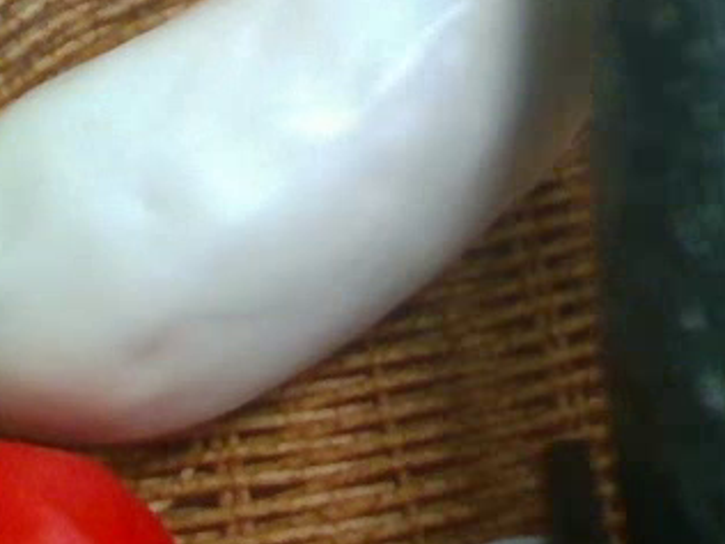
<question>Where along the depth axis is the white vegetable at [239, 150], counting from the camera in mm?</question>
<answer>201</answer>
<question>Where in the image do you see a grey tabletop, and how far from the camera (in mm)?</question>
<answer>Not found.</answer>
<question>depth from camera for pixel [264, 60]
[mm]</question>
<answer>206</answer>
